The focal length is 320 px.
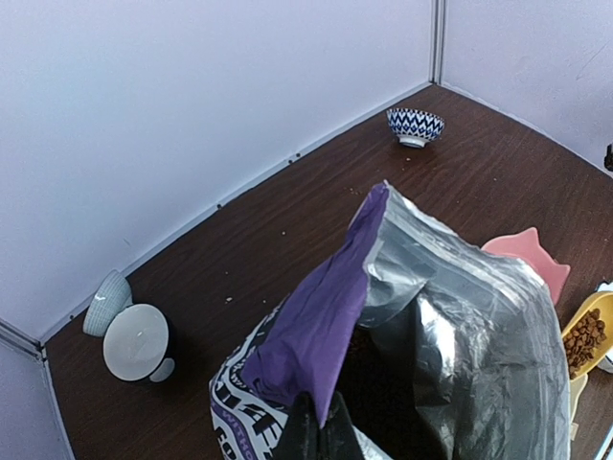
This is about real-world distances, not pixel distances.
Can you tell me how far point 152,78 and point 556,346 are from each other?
53.9 centimetres

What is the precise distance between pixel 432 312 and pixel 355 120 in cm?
64.3

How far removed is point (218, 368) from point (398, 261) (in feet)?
1.076

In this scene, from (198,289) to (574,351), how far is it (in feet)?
1.655

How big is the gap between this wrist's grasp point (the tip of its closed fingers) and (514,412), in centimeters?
11.3

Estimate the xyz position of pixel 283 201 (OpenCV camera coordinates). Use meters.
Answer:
(-0.054, -0.069, 0.567)

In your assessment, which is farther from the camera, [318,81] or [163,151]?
[318,81]

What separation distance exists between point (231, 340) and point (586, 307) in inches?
16.96

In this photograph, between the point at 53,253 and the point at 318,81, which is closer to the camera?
the point at 53,253

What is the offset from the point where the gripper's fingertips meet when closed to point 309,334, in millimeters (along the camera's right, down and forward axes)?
(-3, -23, 6)

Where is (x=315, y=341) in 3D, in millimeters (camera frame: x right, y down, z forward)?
(0, 31, 95)

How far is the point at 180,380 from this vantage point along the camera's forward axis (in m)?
0.388

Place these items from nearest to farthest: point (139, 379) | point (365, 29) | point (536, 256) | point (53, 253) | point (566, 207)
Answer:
point (139, 379) < point (536, 256) < point (53, 253) < point (566, 207) < point (365, 29)

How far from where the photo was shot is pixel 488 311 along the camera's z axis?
150 millimetres

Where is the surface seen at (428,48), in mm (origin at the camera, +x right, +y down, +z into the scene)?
(310, -522, 734)

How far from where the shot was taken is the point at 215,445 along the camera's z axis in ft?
1.083

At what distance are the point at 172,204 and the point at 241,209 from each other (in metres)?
0.128

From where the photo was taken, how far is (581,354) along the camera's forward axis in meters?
0.236

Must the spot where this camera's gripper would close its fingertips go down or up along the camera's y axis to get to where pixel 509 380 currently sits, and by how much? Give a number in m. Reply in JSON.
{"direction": "down", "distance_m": 0.020}

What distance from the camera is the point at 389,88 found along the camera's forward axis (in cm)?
73.2

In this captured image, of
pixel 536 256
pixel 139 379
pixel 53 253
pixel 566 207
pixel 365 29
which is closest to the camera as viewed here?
pixel 139 379

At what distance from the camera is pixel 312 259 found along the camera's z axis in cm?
48.2

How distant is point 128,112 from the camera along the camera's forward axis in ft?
1.314

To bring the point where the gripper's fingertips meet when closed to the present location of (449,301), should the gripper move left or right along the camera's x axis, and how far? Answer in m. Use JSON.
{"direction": "right", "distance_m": 0.071}

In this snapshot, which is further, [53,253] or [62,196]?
[53,253]

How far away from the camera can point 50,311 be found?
1.514 ft

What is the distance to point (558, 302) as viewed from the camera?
1.219 ft
